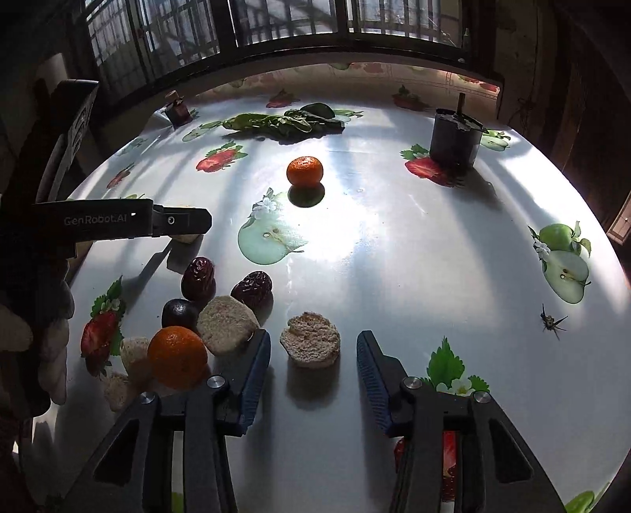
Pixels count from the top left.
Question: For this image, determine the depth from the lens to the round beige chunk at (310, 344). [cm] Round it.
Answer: I'd estimate 11 cm.

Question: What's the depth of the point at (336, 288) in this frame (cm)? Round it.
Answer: Depth: 15 cm.

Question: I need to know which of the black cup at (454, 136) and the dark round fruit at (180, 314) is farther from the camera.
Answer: The black cup, by depth.

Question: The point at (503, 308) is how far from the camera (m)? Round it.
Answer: 0.12 m.

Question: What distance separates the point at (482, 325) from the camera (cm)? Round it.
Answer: The camera is 12 cm from the point at (482, 325).

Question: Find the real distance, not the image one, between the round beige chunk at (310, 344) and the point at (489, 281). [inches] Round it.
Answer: Straight line: 5 in.

